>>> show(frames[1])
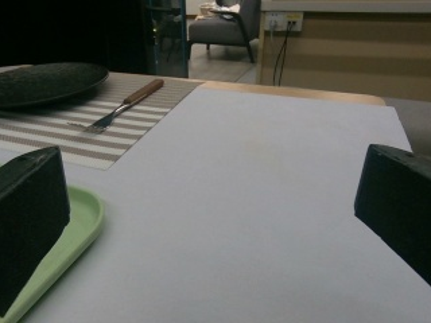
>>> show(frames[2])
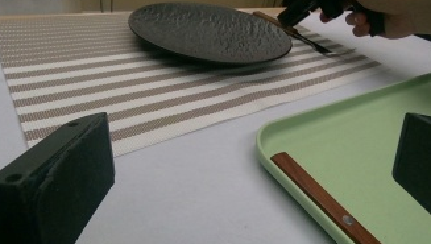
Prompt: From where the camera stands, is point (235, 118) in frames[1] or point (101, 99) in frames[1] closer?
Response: Point (235, 118) in frames[1], by the look of it.

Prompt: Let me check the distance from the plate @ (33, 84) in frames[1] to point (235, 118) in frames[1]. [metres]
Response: They're about 0.339 meters apart.

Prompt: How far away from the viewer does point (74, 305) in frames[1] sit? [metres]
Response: Approximately 0.155 meters.

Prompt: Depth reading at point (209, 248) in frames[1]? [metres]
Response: Around 0.191 meters.

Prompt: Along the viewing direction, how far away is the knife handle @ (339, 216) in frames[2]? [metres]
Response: Estimated at 0.164 meters.

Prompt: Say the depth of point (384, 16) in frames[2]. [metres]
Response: 0.370 meters, roughly.

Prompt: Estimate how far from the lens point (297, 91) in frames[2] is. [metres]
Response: Somewhere near 0.310 meters.

